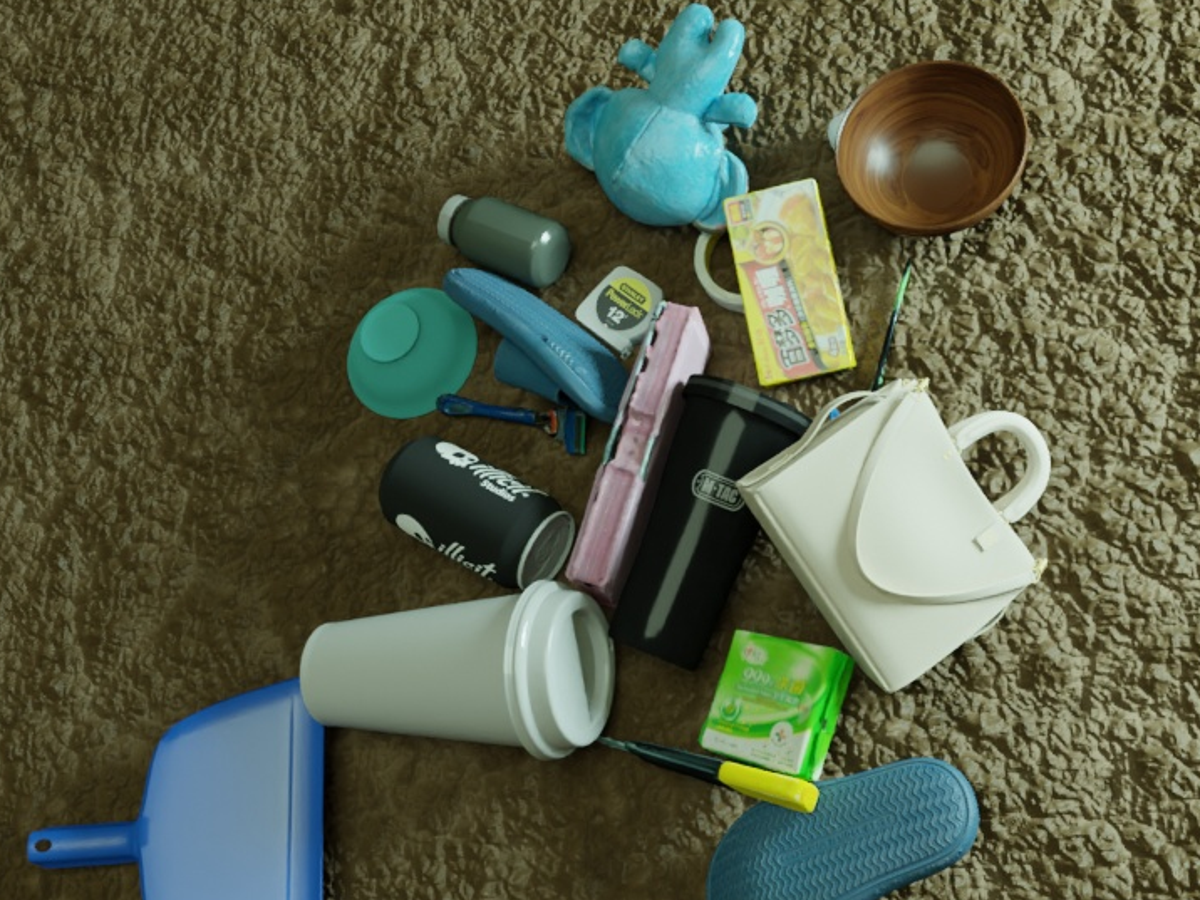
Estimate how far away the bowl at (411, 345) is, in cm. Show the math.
Edges: (347, 352), (477, 352)
True span across the view ≈ 11.1 cm
Span in pixels = 477 - 347 = 130 px
Focal length ≈ 1540 px
Distance from the camera = focal length × true span / span in pixels = 1540 × 11.1 / 130 = 131.5 cm
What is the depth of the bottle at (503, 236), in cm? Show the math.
Edges: (439, 211), (567, 264)
True span across the view ≈ 11.7 cm
Span in pixels = √((567 - 439)² + (264 - 211)²) = 139 px
Distance from the camera = focal length × true span / span in pixels = 1540 × 11.7 / 139 = 129.6 cm
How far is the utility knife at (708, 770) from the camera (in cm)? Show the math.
Edges: (601, 737), (817, 801)
True span across the view ≈ 16.3 cm
Span in pixels = √((817 - 601)² + (801 - 737)²) = 225 px
Distance from the camera = focal length × true span / span in pixels = 1540 × 16.3 / 225 = 111.6 cm
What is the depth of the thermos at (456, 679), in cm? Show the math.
Edges: (305, 641), (613, 687)
True span across the view ≈ 23.6 cm
Span in pixels = √((613 - 305)² + (687 - 641)²) = 311 px
Distance from the camera = focal length × true span / span in pixels = 1540 × 23.6 / 311 = 116.9 cm
